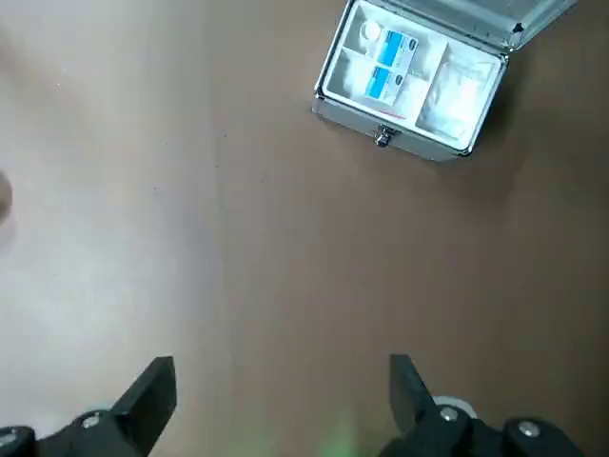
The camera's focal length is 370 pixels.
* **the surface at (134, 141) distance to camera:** 64.6 cm.
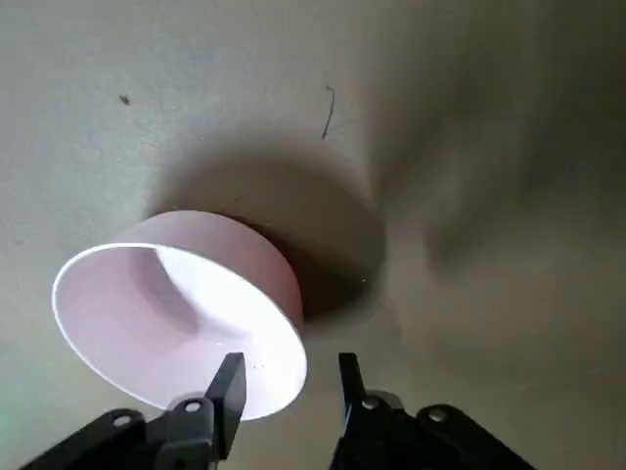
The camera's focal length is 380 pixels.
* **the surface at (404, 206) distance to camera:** 16.5 cm.
